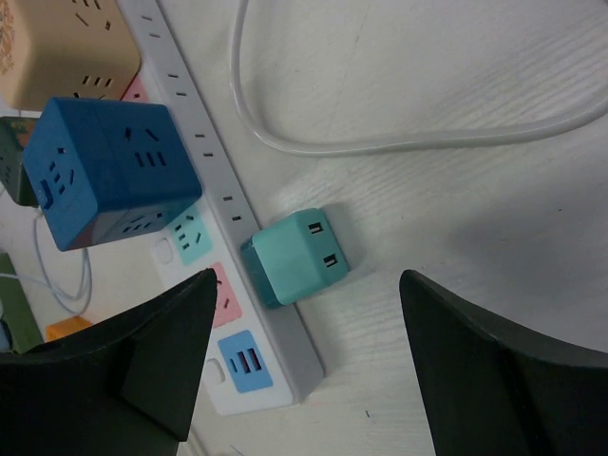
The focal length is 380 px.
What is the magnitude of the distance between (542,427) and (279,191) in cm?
17.4

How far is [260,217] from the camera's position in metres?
0.23

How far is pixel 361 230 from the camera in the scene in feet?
0.62

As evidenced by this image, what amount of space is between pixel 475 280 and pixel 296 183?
104 mm

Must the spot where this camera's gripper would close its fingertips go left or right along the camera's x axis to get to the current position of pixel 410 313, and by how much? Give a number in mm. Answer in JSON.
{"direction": "right", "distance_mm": 37}

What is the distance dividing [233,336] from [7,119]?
0.888 feet

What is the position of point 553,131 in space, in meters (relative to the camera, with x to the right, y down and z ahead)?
(0.088, -0.037, 0.135)

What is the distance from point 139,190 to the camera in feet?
0.58

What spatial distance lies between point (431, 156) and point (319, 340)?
121 mm

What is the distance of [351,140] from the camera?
183mm

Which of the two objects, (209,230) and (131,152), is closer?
(131,152)

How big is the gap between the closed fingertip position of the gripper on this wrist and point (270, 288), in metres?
0.05

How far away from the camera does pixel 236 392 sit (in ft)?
0.74

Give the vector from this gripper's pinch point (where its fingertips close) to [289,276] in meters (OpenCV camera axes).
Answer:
(-0.010, 0.003, 0.037)

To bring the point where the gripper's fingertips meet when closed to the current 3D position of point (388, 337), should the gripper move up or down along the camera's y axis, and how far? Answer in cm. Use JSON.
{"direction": "down", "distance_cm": 3.6}

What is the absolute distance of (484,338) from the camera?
8.0 cm

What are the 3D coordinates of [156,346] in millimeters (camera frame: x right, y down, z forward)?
(-39, 28, 93)

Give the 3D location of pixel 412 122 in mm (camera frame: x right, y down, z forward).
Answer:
(44, -49, 164)

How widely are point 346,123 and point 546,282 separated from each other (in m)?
0.11

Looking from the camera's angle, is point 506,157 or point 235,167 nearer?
point 506,157

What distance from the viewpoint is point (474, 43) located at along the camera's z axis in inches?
5.69

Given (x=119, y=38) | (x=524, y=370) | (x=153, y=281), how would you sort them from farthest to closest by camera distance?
(x=153, y=281) → (x=119, y=38) → (x=524, y=370)

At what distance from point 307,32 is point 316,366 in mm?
180

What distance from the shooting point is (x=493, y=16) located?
5.49 inches

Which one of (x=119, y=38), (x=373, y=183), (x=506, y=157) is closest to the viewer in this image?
(x=506, y=157)

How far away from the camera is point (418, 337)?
0.409 feet

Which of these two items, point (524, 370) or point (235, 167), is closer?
point (524, 370)
